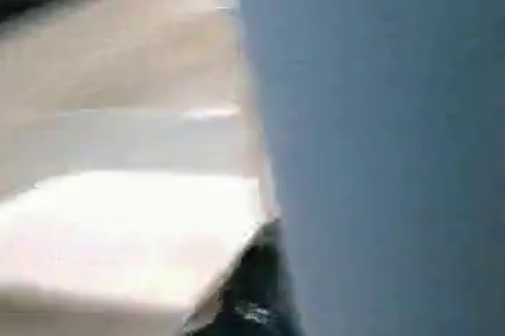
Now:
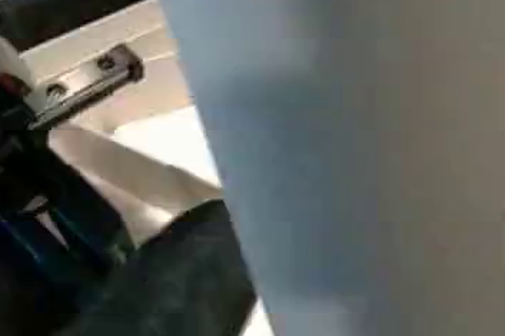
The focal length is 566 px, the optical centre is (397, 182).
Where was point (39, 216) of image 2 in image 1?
out of view
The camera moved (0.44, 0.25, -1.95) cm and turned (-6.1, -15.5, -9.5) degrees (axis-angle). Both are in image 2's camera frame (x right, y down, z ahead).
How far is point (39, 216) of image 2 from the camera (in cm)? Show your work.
In image 1: out of view, so can't triangulate
Depth ≈ 20.5 cm
